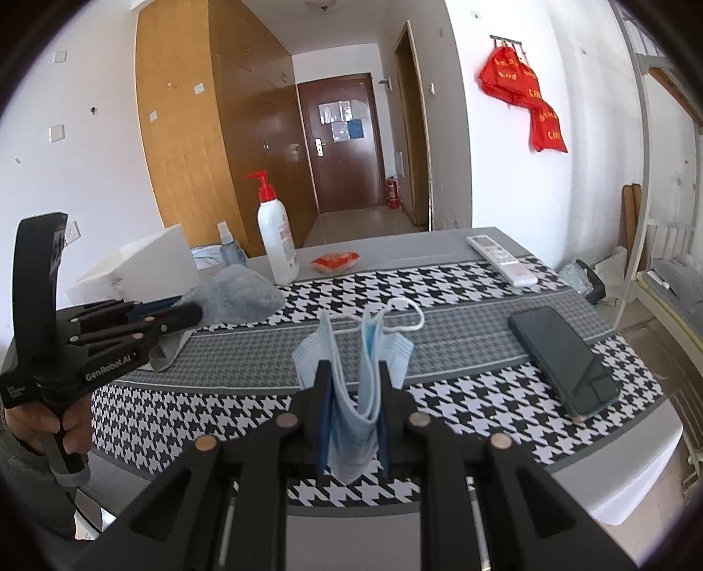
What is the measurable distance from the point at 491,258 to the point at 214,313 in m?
0.405

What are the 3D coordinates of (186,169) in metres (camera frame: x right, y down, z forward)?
(-0.947, -0.744, 1.201)

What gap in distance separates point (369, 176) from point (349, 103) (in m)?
1.125

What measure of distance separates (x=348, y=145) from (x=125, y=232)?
3082 mm

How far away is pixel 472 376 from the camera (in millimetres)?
237

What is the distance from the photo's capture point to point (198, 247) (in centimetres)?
146.6

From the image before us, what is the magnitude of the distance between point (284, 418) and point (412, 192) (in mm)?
2883

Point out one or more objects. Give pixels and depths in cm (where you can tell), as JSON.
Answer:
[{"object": "white remote", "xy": [501, 259], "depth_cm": 38.3}, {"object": "folded light blue face mask", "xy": [358, 395]}, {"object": "black phone", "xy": [565, 360], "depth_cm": 20.8}]

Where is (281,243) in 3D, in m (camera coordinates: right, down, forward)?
(-0.113, -0.090, 0.418)

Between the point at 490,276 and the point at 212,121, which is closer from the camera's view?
the point at 490,276

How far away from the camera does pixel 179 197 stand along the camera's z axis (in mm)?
1290

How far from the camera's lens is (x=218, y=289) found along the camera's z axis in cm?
20.1

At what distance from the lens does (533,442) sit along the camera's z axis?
0.529 feet

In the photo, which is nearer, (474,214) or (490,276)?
(490,276)

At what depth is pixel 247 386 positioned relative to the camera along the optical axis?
10.61 inches

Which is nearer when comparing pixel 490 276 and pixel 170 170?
pixel 490 276

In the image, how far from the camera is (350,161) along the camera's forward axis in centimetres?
340.4

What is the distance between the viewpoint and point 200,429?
0.221 metres
